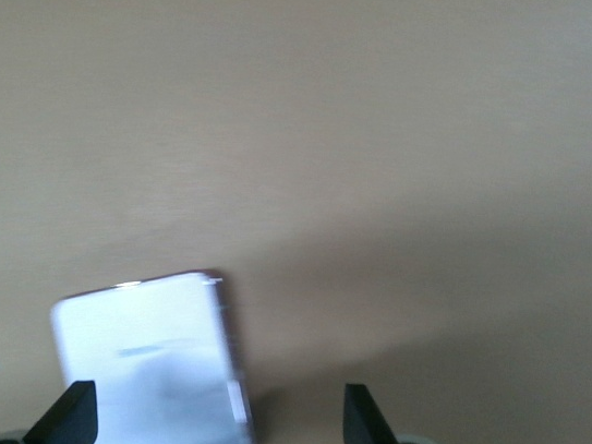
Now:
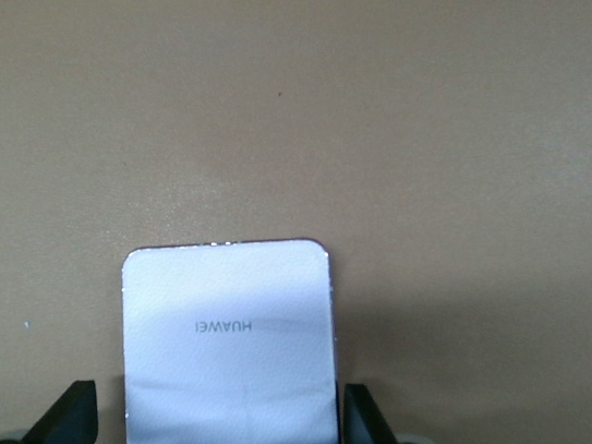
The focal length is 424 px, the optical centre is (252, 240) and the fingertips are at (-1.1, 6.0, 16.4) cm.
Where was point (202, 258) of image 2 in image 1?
[113, 299]
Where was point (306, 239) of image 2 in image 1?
[194, 271]
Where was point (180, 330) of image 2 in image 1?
[107, 358]
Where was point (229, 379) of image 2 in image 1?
[152, 390]
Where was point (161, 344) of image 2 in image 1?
[95, 371]
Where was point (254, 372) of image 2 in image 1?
[169, 383]
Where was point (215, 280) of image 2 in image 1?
[126, 316]
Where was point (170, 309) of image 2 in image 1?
[96, 343]
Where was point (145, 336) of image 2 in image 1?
[81, 367]
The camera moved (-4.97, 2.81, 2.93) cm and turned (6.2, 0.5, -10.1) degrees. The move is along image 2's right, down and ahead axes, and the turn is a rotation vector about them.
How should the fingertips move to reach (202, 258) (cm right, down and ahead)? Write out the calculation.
Same point in image 1: (113, 299)
Lens distortion: small
Corrected for the turn = (113, 299) rotated by (-6.2, -0.5, 10.1) degrees = (94, 320)
Parallax in x = 94 - 202 = -108 px
Pixels from centre = 94 - 252 = -158 px
Depth = (focal length * move right - pixels from centre * move ahead) / parallax = (424 * (-4.97) - (-158) * 2.93) / (-108) = (-2107.28 - (-462.94)) / (-108) = -1644.34 / (-108) = 15.2 cm
Right of the camera = (x - centre x) * depth / focal length = (202 - 252) * 15.2 / 424 = -1.8 cm
Down from the camera = (y - centre y) * depth / focal length = (258 - 240) * 15.2 / 424 = 0.6 cm
Offset = (right, down, depth) - fingertips = (-1.8, 0.6, 15.2) - (-1.1, 6.0, 16.4) = (-0.7, -5.4, -1.2) cm
Between the fingers? no
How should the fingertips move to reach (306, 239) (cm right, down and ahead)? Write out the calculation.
Same point in image 1: (194, 271)
Lens distortion: small
Corrected for the turn = (194, 271) rotated by (-6.2, -0.5, 10.1) degrees = (181, 306)
Parallax in x = 181 - 306 = -125 px
Pixels from centre = 181 - 252 = -71 px
Depth = (focal length * move right - pixels from centre * move ahead) / parallax = (424 * (-4.97) - (-71) * 2.93) / (-125) = (-2107.28 - (-208.03)) / (-125) = -1899.25 / (-125) = 15.2 cm
Right of the camera = (x - centre x) * depth / focal length = (306 - 252) * 15.2 / 424 = 1.9 cm
Down from the camera = (y - centre y) * depth / focal length = (239 - 240) * 15.2 / 424 = 0.0 cm
Offset = (right, down, depth) - fingertips = (1.9, 0.0, 15.2) - (-1.1, 6.0, 16.4) = (3.0, -6.0, -1.2) cm
Between the fingers? no
